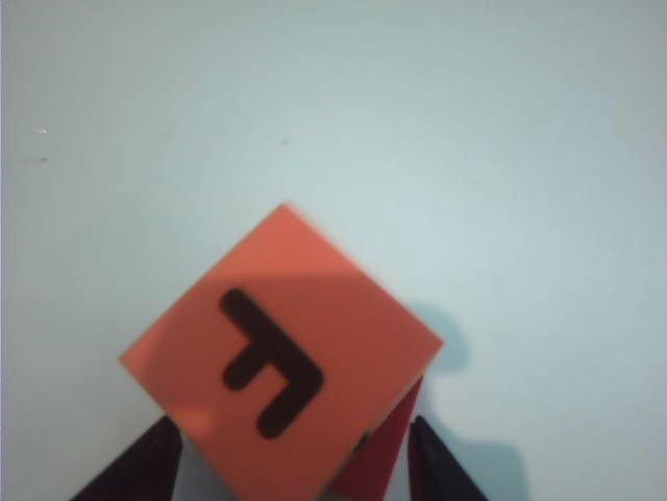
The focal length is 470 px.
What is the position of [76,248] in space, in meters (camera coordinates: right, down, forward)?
(-0.125, 0.000, 0.226)

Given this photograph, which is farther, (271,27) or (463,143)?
(271,27)

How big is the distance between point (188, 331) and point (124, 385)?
0.120 m

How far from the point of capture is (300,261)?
0.106m

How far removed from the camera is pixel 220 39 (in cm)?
26.8

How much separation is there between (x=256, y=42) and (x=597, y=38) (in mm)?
181

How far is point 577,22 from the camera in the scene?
25.2 cm

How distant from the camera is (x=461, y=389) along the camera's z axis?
0.190 meters

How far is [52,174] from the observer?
243 millimetres

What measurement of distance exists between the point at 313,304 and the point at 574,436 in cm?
13.6

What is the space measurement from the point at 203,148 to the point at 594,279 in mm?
192

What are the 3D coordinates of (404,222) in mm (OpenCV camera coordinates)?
(30, -12, 218)

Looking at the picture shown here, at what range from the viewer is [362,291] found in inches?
4.05

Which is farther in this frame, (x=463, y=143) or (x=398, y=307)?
(x=463, y=143)

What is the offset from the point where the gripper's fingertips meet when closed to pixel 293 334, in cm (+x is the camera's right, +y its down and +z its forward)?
(-0.1, -1.9, 0.5)

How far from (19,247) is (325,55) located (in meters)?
0.182

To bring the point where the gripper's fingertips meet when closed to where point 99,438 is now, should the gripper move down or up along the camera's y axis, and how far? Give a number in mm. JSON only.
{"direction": "down", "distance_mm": 40}

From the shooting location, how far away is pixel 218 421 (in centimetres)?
9.6

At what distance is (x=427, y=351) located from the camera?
9.7 cm

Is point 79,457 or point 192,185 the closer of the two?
point 79,457

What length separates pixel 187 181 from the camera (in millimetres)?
235

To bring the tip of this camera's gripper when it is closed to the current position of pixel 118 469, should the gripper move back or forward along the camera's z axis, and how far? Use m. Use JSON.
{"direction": "back", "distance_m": 0.017}

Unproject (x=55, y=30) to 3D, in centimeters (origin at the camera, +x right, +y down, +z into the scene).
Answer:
(-16.8, -12.9, 28.1)

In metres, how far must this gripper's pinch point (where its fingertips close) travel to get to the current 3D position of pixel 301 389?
0.009

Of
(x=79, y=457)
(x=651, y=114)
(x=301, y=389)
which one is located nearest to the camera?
(x=301, y=389)

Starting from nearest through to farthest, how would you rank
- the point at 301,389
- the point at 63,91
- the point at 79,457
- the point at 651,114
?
the point at 301,389 < the point at 79,457 < the point at 651,114 < the point at 63,91

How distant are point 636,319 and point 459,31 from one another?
168mm
